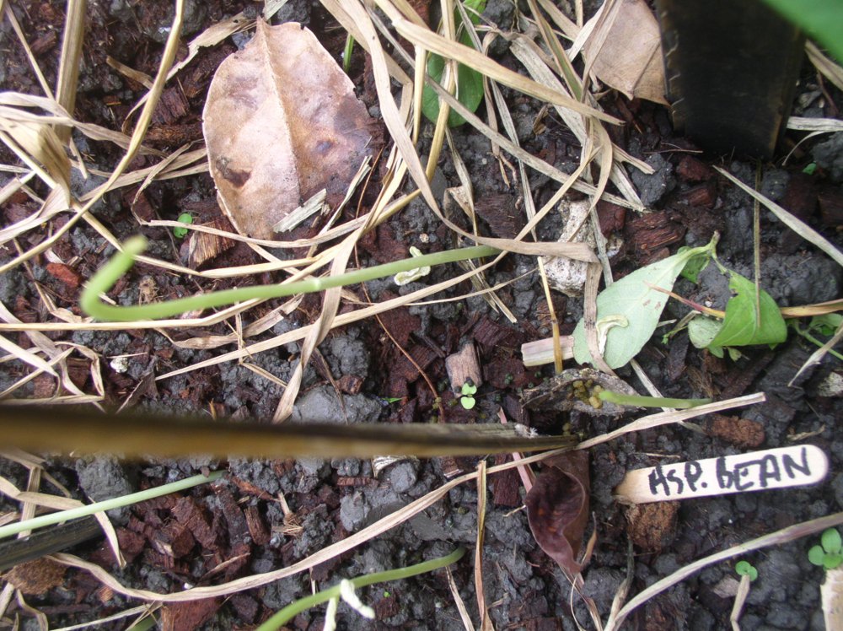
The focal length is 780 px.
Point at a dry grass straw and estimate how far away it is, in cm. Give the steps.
Position in the image: (386, 521)
Edge pixels: (118, 592), (760, 395)
Span in pixels = sqrt((760 - 118)**2 + (592 - 395)**2) = 672 px
Actual span ~ 22.9 cm
Distance = focal length * actual span / span in pixels = 780 * 22.9 / 672 = 26.6 cm
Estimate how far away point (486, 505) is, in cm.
26.3
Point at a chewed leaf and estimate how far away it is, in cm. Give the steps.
Position in the image: (281, 128)
Edge pixels: (264, 238), (298, 25)
Span in pixels = sqrt((298 - 264)**2 + (238 - 25)**2) = 216 px
Actual span ~ 7.4 cm
Distance = focal length * actual span / span in pixels = 780 * 7.4 / 216 = 26.7 cm
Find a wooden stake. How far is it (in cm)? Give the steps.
Position in the image: (726, 475)
Edge pixels: (614, 490), (827, 461)
Span in pixels = sqrt((827 - 614)**2 + (490 - 461)**2) = 215 px
Actual span ~ 6.7 cm
Distance = focal length * actual span / span in pixels = 780 * 6.7 / 215 = 24.3 cm
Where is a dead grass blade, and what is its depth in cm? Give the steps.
Position in the image: (491, 67)
Edge pixels: (393, 24), (619, 123)
Span in pixels = sqrt((619 - 393)**2 + (123 - 24)**2) = 247 px
Actual span ~ 7.6 cm
Distance = focal length * actual span / span in pixels = 780 * 7.6 / 247 = 24.0 cm
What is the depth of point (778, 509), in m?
0.25
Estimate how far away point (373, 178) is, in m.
0.27
